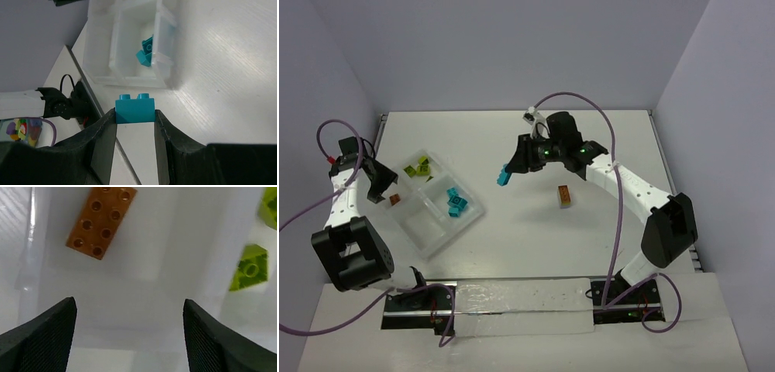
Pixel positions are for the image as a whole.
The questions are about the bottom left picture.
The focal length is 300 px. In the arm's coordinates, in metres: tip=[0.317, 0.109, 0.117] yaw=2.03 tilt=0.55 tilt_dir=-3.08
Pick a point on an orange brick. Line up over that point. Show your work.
Orange brick: pixel (101, 215)
Going straight down, the gripper lands at: (105, 245)
Error right in the picture ≈ -0.003 m
Error up in the picture ≈ 0.026 m
Picture right, in the arm's axes = (cos(yaw), sin(yaw)) = (cos(2.03), sin(2.03)) = (-0.443, 0.896)
Picture up, in the arm's axes = (-sin(yaw), cos(yaw)) = (-0.896, -0.443)
Move = error right × picture right + error up × picture up = -0.003 × (-0.443, 0.896) + 0.026 × (-0.896, -0.443) = (-0.022, -0.014) m
New position = tip + move = (0.317, 0.109) + (-0.022, -0.014) = (0.295, 0.095) m
Length of the move = √((-0.022)² + (-0.014)²) = 0.026 m
Already lined up (within 0.02 m)? 0.026 ≥ 0.02, so no
